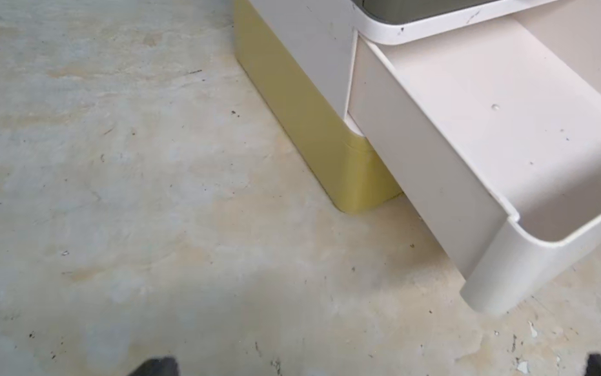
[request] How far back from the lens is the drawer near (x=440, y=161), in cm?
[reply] 17.7 centimeters
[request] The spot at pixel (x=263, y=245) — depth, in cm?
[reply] 29.5 centimeters
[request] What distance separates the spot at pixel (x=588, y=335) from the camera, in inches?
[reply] 10.2 inches
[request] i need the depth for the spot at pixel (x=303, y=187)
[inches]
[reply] 12.8 inches
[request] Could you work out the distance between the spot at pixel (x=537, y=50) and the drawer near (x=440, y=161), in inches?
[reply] 6.5 inches
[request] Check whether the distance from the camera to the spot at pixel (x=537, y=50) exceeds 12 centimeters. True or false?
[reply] true
